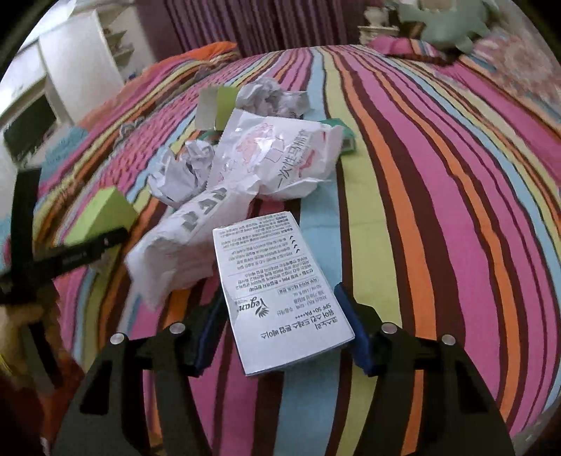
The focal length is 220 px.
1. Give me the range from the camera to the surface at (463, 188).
4.8 inches
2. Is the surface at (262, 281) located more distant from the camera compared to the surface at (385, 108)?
nope
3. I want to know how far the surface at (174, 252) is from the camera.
4.3 inches
